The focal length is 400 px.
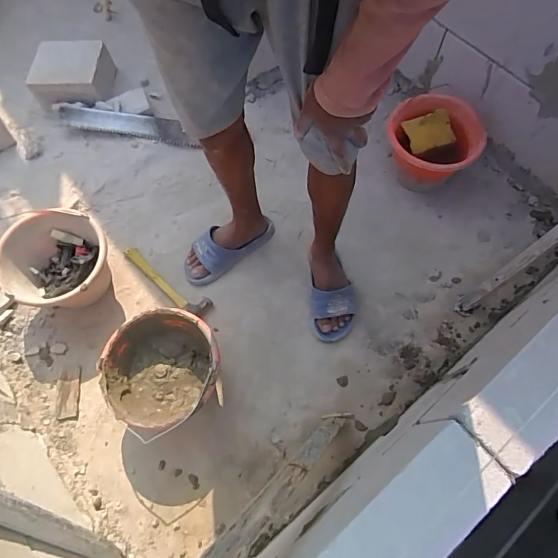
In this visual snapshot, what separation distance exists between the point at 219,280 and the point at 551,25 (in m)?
0.921

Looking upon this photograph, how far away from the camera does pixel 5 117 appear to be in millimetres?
1241

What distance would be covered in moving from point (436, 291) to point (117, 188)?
0.910 metres

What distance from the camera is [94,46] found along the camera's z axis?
120.4 cm

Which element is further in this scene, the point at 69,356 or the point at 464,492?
the point at 69,356

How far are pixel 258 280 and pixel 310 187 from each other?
324 millimetres

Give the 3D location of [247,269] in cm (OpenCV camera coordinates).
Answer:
(-8.2, -2.3, 106.4)

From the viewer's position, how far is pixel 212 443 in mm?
892

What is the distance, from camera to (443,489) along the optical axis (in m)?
0.470

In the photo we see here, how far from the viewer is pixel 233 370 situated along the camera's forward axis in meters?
0.947

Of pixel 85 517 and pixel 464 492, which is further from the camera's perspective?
pixel 85 517

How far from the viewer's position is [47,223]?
994mm

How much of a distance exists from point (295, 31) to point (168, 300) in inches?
27.77

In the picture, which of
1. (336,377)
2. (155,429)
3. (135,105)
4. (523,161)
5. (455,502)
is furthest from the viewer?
(135,105)

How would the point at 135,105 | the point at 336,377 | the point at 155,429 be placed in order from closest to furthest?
the point at 155,429 < the point at 336,377 < the point at 135,105

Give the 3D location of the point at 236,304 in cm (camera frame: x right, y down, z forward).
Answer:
(-10.6, 6.7, 101.6)

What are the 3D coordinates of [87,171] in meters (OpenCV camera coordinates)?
(-0.538, -0.303, 1.165)

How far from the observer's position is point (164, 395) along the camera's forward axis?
2.905ft

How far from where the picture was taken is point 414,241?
41.18 inches

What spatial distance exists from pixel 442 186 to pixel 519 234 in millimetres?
244

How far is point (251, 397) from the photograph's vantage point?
0.923 metres

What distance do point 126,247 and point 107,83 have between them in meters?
0.534
